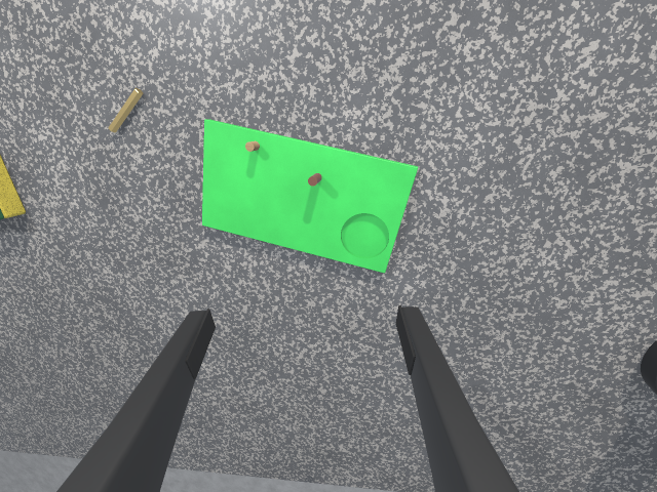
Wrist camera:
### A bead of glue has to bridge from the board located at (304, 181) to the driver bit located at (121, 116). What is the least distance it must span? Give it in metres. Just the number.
0.062

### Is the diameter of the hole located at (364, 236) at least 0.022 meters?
Yep.

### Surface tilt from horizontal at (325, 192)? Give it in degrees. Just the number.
0

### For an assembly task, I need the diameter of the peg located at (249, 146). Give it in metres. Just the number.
0.007

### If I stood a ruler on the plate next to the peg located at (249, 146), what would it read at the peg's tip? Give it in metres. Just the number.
0.012

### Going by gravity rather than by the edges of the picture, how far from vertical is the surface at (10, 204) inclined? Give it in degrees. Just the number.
0

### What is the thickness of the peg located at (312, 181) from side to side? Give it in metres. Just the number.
0.008

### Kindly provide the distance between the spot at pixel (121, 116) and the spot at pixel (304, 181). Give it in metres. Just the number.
0.176

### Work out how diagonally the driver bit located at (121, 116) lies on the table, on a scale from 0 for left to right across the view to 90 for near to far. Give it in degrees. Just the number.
40

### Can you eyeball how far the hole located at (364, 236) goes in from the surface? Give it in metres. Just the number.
0.004

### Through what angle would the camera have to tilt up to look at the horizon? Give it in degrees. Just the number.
65

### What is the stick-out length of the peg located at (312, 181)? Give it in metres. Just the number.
0.018

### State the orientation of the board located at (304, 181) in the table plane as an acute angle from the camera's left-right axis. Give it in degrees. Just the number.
11

